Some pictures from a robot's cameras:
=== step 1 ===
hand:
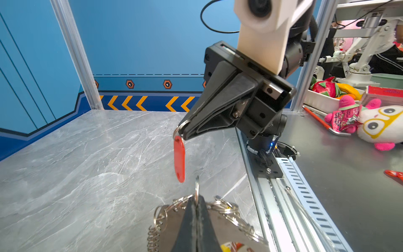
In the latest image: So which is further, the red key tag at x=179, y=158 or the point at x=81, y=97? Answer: point at x=81, y=97
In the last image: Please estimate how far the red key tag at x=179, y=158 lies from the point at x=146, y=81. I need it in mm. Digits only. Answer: 656
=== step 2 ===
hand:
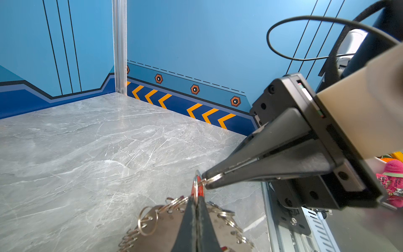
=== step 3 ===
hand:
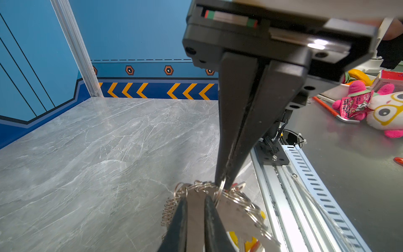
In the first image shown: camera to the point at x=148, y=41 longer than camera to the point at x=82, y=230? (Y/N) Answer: Y
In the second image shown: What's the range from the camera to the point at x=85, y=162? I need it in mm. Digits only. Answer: 319
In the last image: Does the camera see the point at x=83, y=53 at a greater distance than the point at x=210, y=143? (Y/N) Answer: Y
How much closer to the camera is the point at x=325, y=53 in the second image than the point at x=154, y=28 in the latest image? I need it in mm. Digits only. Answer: 98
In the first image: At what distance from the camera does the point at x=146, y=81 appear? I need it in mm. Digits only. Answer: 706
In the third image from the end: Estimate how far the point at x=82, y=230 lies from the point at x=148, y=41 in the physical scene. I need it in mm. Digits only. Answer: 639
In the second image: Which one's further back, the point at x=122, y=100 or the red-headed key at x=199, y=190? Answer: point at x=122, y=100
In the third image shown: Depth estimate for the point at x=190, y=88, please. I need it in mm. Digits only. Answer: 698
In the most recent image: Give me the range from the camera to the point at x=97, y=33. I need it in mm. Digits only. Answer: 624
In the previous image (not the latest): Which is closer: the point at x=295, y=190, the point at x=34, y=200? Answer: point at x=295, y=190
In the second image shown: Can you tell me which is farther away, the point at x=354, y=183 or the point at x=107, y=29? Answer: point at x=107, y=29
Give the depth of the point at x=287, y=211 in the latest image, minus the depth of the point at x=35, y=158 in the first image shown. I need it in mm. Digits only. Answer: -165
